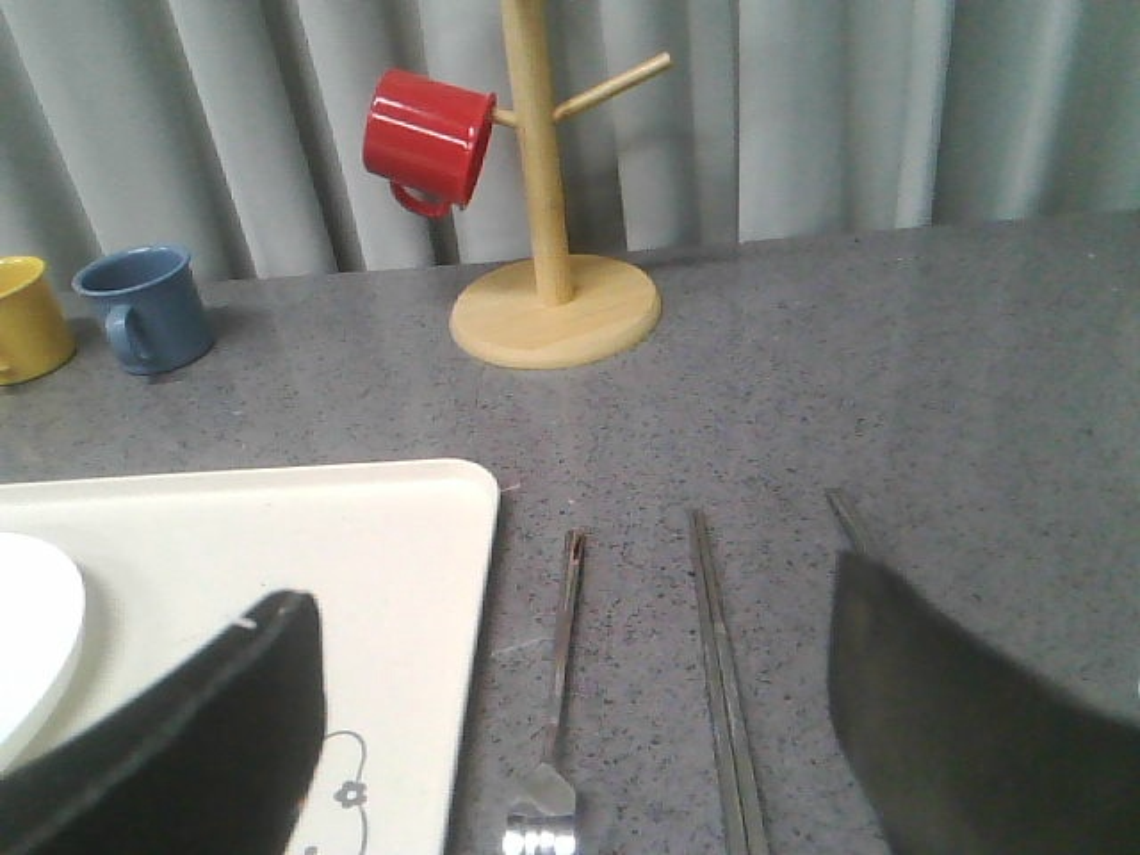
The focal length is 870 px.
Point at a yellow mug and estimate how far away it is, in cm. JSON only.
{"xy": [38, 342], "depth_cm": 61.8}
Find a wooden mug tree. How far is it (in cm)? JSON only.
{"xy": [553, 310], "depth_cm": 60.6}
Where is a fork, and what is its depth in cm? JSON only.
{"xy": [540, 814], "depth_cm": 31.7}
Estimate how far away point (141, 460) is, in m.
0.525
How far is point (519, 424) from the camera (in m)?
0.519
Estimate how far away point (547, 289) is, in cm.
61.0
